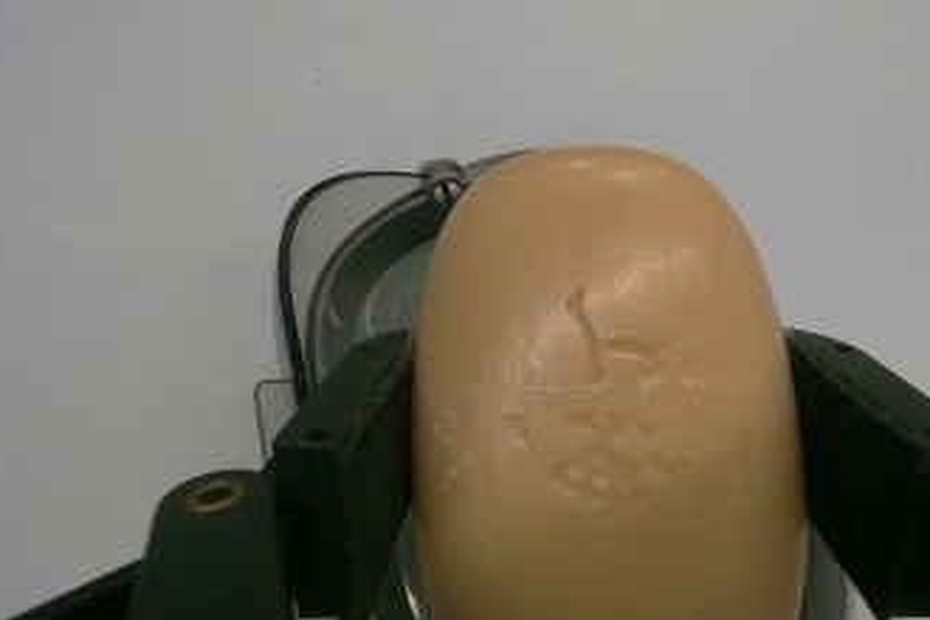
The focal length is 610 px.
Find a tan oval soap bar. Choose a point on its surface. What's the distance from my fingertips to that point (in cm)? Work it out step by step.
Where the fingertips would meet: at (587, 379), depth ~ 11.4 cm
Tan oval soap bar: at (607, 452), depth ~ 7.6 cm
Forward = object depth - fingertip depth = 7.6 - 11.4 = -3.8 cm
Right of the fingertips ~ -0.1 cm
Down from the fingertips ~ 0.7 cm
Distance = sqrt(forward**2 + right**2 + down**2) = sqrt((-3.8)**2 + (-0.1)**2 + 0.7**2) = 3.9 cm
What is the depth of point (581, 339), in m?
0.08
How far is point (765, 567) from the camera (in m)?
0.08
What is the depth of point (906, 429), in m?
0.07
